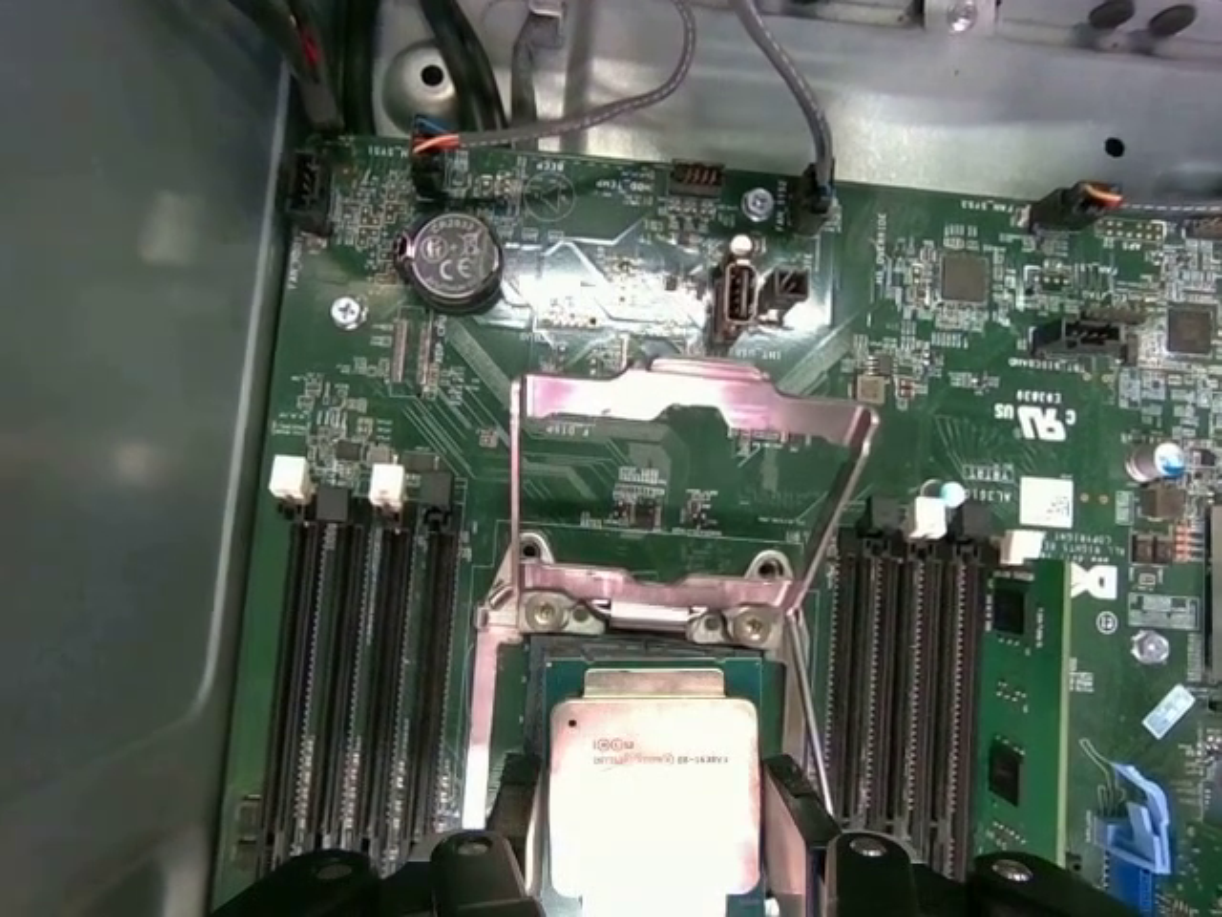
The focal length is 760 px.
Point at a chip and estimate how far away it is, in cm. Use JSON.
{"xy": [965, 272], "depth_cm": 18.4}
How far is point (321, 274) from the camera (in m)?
0.176
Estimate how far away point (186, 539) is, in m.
0.148
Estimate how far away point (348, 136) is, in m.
0.180
